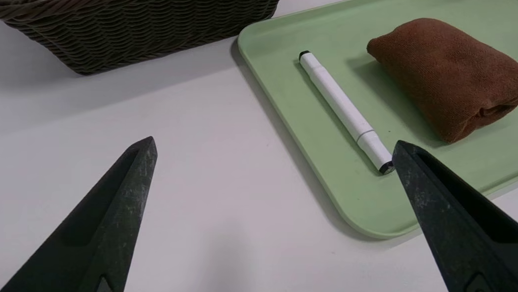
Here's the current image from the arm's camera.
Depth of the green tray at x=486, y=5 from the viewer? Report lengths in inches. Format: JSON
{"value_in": 15.6}
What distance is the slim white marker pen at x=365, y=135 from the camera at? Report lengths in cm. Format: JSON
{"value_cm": 26.8}
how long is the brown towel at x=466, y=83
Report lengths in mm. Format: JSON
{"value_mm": 116}
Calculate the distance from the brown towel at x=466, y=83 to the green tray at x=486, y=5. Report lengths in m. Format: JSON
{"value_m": 0.228}
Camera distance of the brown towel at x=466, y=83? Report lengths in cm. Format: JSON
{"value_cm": 25.6}
